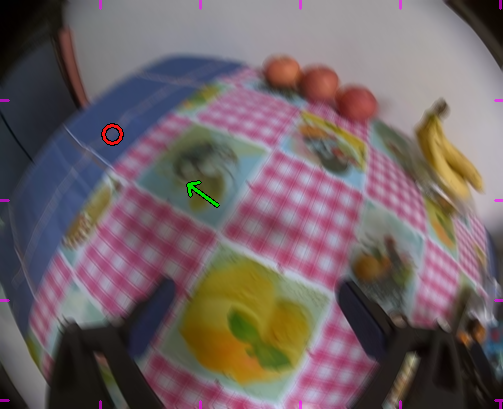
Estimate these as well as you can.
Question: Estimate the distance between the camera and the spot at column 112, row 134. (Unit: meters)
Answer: About 0.218 metres

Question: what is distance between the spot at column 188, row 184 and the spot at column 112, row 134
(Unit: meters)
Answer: About 0.184 metres

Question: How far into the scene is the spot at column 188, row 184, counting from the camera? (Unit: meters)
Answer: About 0.192 metres

